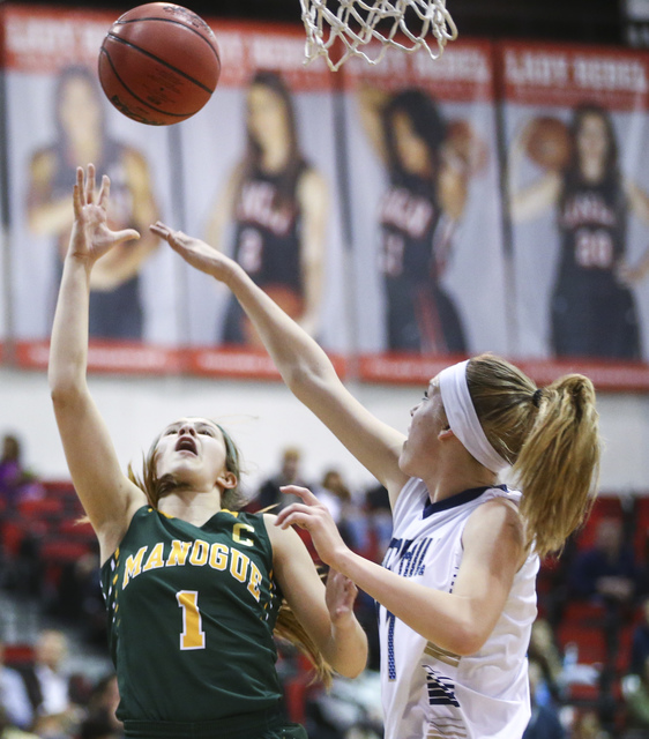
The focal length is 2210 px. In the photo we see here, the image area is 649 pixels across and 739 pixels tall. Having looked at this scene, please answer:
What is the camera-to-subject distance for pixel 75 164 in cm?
2298

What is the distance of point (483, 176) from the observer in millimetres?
25234

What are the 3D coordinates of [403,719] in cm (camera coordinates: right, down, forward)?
(20, 89, 561)

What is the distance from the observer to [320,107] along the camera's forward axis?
24.5m

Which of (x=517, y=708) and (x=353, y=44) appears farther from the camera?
(x=353, y=44)

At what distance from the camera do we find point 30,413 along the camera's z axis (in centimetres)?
2364

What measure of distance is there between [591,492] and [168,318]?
1765 cm

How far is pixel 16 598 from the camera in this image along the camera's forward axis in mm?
18766

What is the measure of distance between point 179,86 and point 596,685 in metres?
12.6

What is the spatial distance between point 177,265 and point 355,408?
16.9 m

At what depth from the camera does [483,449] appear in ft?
18.6

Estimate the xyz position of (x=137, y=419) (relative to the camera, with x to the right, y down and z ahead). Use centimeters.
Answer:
(-204, 55, 2419)

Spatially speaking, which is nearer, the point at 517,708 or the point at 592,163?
the point at 517,708

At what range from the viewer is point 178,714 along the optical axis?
225 inches

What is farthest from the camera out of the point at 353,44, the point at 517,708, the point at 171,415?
the point at 171,415

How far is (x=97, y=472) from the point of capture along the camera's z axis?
6238 mm

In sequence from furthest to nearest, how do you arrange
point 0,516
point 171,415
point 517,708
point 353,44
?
point 171,415
point 0,516
point 353,44
point 517,708

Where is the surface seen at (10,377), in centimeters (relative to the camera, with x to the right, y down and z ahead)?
(-330, 8, 2331)

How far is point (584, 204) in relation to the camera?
25797 mm

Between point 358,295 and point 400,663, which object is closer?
point 400,663

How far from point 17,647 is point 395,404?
8.32 metres

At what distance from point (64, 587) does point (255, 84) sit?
7.26 meters

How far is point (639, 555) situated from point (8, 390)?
684 centimetres
